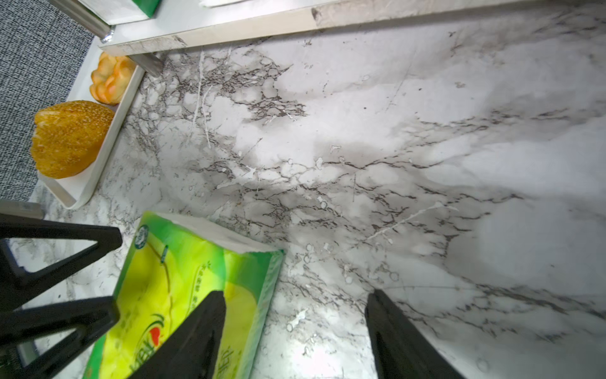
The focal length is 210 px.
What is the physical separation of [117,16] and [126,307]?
0.274 metres

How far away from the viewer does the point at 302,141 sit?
7.43 inches

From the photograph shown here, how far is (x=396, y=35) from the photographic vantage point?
17.2cm

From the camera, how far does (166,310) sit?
126mm

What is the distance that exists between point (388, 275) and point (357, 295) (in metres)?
0.024

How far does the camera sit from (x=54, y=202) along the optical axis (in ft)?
1.261

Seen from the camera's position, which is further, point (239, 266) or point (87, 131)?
point (87, 131)

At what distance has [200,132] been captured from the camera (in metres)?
0.253

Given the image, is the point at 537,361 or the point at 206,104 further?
the point at 206,104

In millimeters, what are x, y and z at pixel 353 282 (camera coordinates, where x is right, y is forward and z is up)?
(40, 145, -63)

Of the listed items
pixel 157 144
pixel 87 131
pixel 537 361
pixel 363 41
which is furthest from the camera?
pixel 87 131

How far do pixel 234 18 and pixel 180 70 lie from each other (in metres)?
0.190

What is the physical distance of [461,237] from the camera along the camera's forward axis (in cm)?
12.6

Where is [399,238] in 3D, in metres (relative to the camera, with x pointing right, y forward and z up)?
(0.069, 0.140, -0.034)

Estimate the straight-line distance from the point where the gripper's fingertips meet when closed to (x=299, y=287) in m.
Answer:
0.069

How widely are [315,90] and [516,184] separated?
0.153 meters

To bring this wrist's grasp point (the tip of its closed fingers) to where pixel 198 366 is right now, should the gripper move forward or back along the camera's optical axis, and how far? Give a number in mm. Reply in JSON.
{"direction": "back", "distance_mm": 19}

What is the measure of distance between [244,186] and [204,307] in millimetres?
132

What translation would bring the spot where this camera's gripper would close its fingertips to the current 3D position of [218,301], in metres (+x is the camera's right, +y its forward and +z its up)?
(-0.033, -0.006, 0.004)

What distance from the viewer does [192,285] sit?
12.2 cm

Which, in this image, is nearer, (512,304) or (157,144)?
(512,304)

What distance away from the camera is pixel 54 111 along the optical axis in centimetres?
30.5

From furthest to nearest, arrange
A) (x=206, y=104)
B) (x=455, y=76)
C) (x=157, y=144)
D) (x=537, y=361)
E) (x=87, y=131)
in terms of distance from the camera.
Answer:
(x=87, y=131), (x=157, y=144), (x=206, y=104), (x=455, y=76), (x=537, y=361)

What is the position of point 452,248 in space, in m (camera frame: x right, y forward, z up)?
(0.094, 0.127, -0.036)

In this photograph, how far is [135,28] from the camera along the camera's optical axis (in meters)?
0.233

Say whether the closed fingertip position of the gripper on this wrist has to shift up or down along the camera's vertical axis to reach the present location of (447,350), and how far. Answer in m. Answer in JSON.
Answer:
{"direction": "down", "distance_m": 0.035}

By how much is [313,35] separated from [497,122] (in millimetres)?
168
